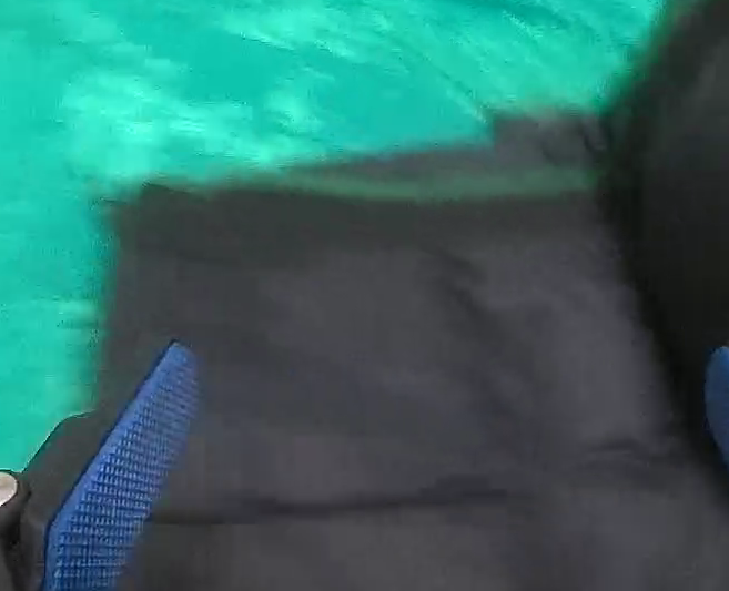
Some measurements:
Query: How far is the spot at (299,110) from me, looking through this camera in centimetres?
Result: 39.2 cm
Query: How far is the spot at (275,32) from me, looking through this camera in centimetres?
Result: 42.9 cm
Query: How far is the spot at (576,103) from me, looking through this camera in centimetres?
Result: 43.3 cm
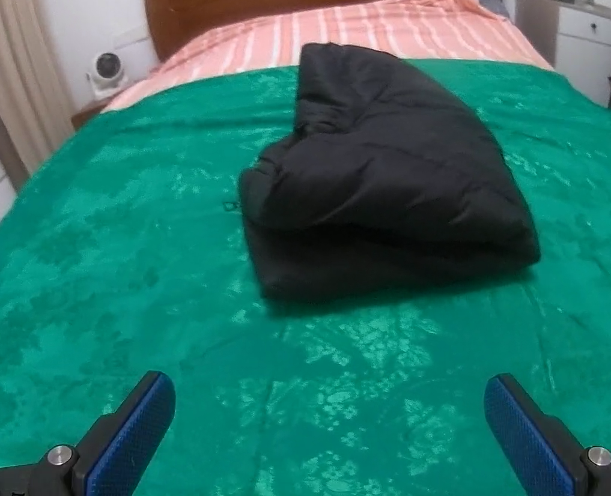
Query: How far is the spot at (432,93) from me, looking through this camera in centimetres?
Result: 39.5 cm
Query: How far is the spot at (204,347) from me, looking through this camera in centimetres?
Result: 33.8 cm
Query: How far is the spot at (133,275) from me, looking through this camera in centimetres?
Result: 43.9 cm
